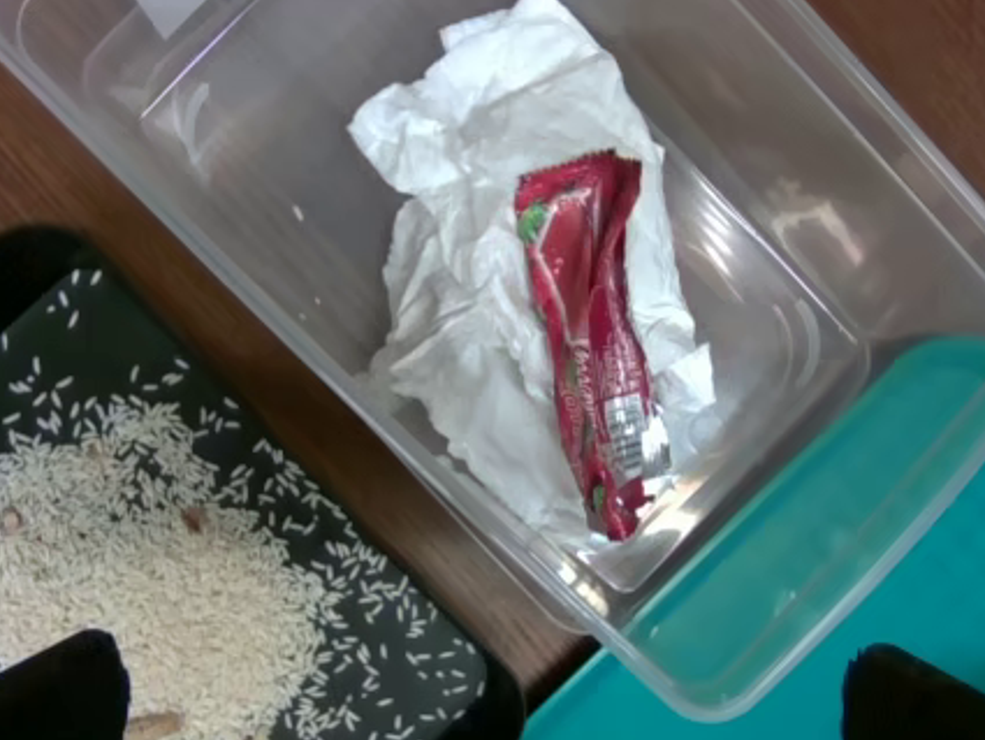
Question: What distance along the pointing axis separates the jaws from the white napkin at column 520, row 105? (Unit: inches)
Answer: 9.4 inches.

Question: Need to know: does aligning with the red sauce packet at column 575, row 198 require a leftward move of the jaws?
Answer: No.

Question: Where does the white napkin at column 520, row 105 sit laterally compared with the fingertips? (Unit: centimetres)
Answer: Right 1.2 centimetres.

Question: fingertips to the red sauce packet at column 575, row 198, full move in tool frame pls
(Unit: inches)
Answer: Right 1.2 inches, then up 0.8 inches, then forward 8.2 inches.

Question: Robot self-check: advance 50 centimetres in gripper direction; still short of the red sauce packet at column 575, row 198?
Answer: No.

